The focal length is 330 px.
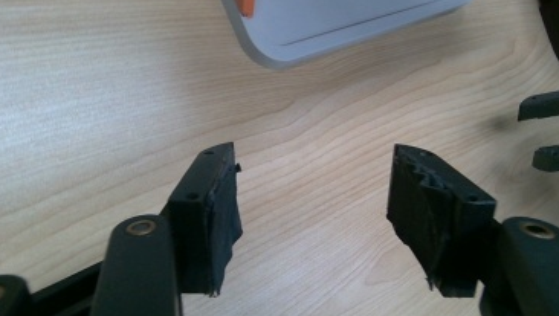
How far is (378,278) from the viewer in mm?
227

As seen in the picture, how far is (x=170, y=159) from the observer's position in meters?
0.169

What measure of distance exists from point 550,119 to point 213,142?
388mm

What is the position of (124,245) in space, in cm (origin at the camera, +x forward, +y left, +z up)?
(6.6, 3.1, -1.7)

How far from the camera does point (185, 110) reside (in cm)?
17.5

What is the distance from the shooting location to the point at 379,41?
0.819 feet

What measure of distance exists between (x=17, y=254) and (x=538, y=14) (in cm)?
51.2

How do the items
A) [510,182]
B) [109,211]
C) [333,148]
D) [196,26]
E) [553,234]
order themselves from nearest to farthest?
[553,234] < [109,211] < [196,26] < [333,148] < [510,182]

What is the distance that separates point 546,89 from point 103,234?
45.2 cm

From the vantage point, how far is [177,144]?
6.77 inches

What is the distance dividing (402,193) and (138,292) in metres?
0.071

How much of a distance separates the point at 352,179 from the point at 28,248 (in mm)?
179

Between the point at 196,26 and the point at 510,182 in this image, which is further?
the point at 510,182

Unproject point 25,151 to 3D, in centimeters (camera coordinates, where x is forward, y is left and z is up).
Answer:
(14.1, 10.8, 0.3)

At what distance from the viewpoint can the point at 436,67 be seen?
279 millimetres

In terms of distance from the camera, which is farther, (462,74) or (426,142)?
(462,74)

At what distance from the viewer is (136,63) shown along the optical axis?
0.544ft

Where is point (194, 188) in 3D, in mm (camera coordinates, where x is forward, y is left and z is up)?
(78, 20, -7)

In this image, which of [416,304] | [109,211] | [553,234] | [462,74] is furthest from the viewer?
[462,74]

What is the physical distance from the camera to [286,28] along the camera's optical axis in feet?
0.659

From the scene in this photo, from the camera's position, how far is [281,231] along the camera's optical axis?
0.640ft

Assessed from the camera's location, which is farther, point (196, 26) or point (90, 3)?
point (196, 26)

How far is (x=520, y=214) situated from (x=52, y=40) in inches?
15.58
